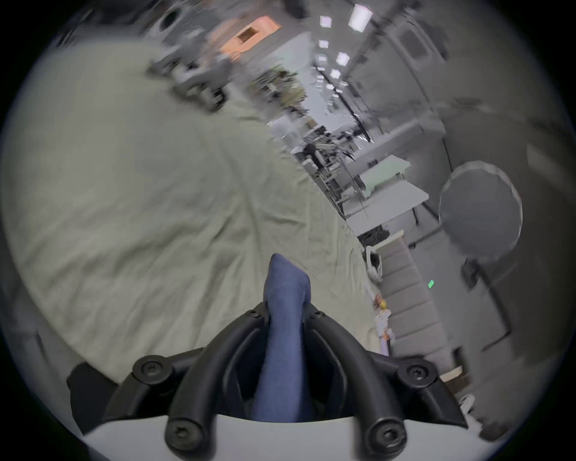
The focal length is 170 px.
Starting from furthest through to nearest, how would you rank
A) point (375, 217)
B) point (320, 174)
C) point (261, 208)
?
point (320, 174), point (375, 217), point (261, 208)

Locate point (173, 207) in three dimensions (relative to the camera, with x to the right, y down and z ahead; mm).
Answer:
(-170, -35, 215)

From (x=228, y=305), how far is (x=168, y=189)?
0.199m

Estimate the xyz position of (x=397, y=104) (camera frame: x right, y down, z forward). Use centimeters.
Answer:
(476.5, -550.1, 501.4)

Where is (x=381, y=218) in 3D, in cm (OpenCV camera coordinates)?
(173.6, -25.0, 287.0)

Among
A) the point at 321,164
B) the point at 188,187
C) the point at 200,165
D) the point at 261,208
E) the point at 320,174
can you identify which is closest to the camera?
the point at 188,187

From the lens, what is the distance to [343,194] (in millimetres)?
4821

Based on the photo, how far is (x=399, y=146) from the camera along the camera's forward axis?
4.824 m

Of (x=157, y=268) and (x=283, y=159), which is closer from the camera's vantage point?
(x=157, y=268)

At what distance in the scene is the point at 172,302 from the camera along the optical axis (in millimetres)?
160

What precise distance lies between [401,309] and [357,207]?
3315 mm

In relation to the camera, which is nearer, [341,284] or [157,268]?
[157,268]

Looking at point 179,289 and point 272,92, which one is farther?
point 272,92

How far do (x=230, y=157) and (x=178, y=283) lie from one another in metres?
0.341

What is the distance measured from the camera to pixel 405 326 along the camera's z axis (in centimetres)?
76.3

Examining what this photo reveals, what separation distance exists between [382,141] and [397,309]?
20.015ft

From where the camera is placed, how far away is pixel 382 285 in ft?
3.546

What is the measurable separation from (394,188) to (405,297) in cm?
324.3

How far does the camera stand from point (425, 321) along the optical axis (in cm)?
68.7

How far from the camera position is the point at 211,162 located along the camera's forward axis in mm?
331

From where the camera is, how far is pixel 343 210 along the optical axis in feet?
13.793

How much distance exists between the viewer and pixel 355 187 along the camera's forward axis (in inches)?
170.02

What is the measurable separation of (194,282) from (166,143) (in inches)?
10.24
